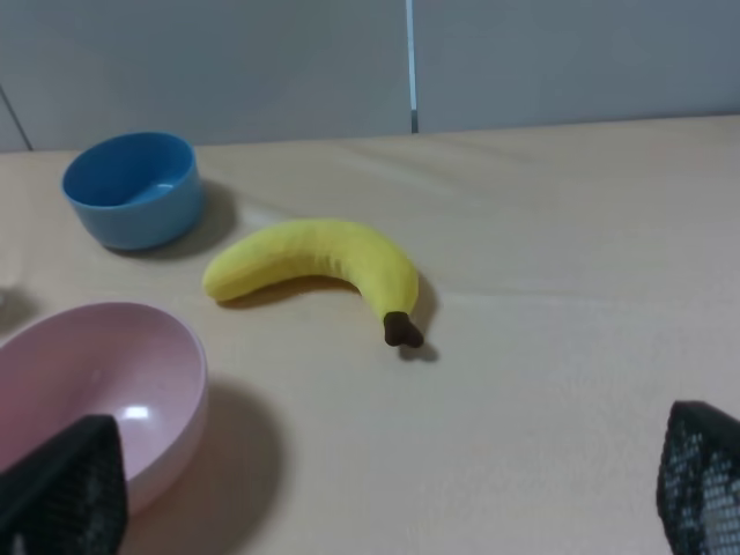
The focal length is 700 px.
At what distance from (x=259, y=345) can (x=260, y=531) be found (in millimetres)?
144

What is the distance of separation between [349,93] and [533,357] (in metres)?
0.33

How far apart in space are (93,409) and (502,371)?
28.0cm

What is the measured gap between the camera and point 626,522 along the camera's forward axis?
0.41 meters

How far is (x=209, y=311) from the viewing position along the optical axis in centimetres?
55.0

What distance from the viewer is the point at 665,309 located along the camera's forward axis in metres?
0.52

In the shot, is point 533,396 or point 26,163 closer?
point 533,396

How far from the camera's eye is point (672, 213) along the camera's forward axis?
1.931 feet

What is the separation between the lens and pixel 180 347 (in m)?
0.46

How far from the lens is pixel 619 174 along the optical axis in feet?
2.07

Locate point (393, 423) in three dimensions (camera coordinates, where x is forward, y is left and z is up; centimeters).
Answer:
(46.5, -1.4, -9.6)

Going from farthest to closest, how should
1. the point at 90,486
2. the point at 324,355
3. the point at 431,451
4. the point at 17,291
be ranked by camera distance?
the point at 17,291 > the point at 324,355 > the point at 431,451 > the point at 90,486

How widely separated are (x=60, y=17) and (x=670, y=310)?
0.57 metres

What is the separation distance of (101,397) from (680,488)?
44.5 centimetres

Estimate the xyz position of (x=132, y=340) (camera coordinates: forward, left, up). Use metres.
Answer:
(0.478, 0.162, -0.042)

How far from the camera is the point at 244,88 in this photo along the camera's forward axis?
675mm

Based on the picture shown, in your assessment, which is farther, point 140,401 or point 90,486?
point 140,401

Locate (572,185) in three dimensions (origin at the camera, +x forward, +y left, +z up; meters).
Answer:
(0.624, -0.177, 0.082)

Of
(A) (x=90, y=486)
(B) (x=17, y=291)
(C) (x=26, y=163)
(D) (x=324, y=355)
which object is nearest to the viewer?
(A) (x=90, y=486)

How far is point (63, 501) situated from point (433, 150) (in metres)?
0.61

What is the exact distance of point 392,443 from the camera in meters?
0.46

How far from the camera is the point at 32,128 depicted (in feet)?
2.35

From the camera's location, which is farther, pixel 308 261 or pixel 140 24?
pixel 140 24
